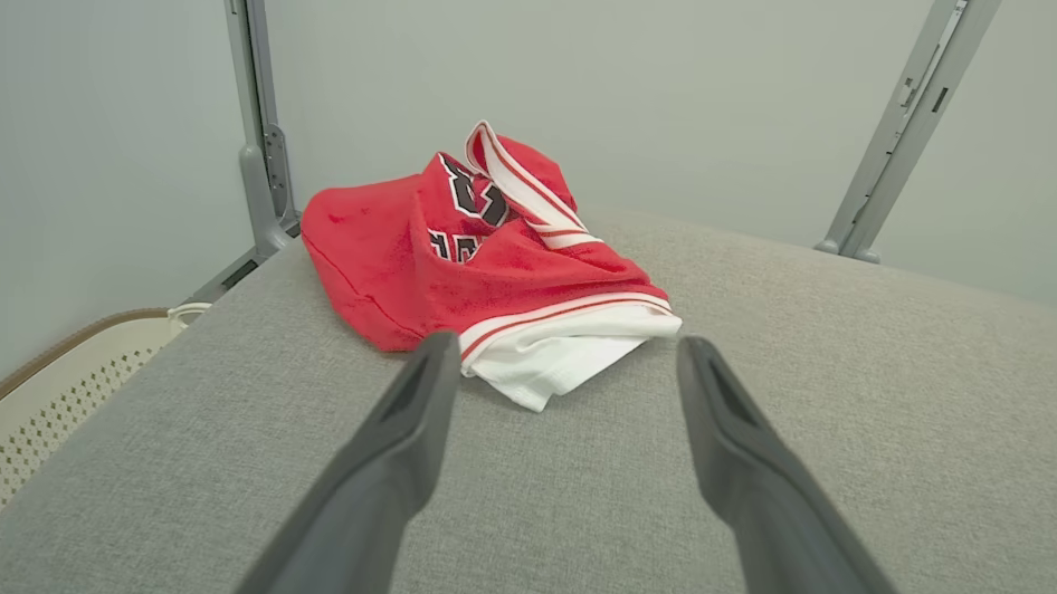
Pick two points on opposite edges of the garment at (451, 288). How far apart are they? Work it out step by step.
Actual span ≈ 16.6 cm
Opposite edges: (366, 336), (578, 218)
Span in the image = √((578 − 366)² + (336 − 218)²) = 243 px
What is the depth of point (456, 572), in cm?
23.9
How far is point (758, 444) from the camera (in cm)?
7.8
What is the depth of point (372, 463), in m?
0.075
